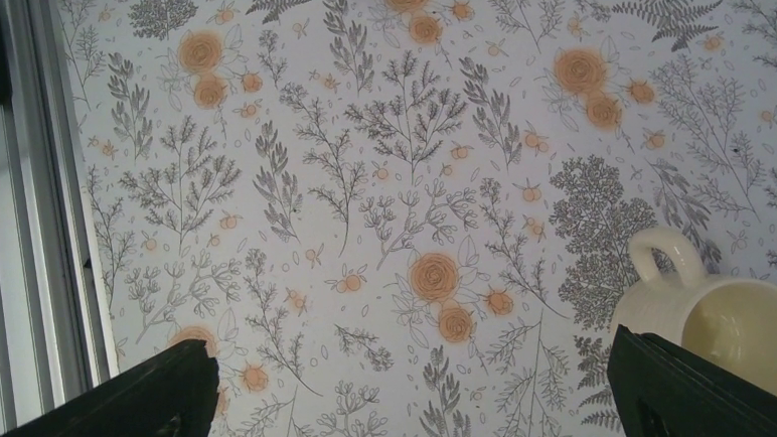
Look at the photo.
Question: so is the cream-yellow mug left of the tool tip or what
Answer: no

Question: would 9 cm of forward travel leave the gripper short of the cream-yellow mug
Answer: yes

